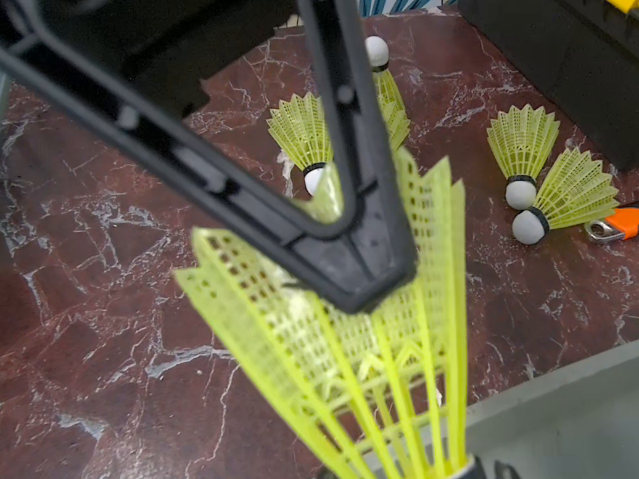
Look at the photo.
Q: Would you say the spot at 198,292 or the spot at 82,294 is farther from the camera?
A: the spot at 82,294
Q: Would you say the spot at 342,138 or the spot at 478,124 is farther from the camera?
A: the spot at 478,124
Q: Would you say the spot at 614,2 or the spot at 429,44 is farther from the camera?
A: the spot at 429,44
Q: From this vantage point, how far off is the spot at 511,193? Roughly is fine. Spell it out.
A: three hundred thirty-four millimetres
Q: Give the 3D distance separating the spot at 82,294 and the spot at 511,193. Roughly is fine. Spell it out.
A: three hundred forty millimetres
